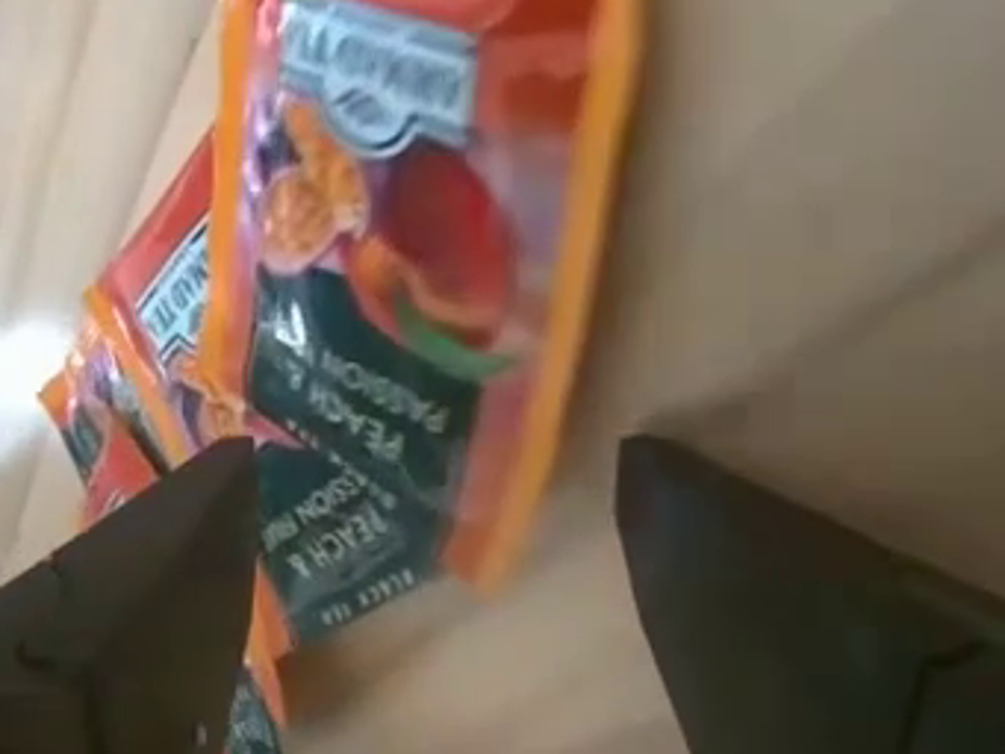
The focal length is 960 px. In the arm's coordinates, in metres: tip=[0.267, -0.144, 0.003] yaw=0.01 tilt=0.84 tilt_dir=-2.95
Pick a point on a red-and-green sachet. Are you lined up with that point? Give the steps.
Red-and-green sachet: pixel (417, 237)
Where the gripper would land if lowered straight down: (503, 448)
Gap right in the image ≈ -0.015 m
Gap up in the image ≈ 0.023 m
Image right, in the arm's axes = (cos(yaw), sin(yaw)) = (cos(0.01), sin(0.01)) = (1.000, 0.010)
Image up, in the arm's axes = (-sin(yaw), cos(yaw)) = (-0.010, 1.000)
Move = gap right × image right + gap up × image up = -0.015 × (1.000, 0.010) + 0.023 × (-0.010, 1.000) = (-0.015, 0.023) m
Target = tip + move = (0.267, -0.144) + (-0.015, 0.023) = (0.252, -0.121) m
Distance to move = √((-0.015)² + 0.023²) = 0.027 m
Lined up (within 0.02 m)? 0.027 ≥ 0.02, so no
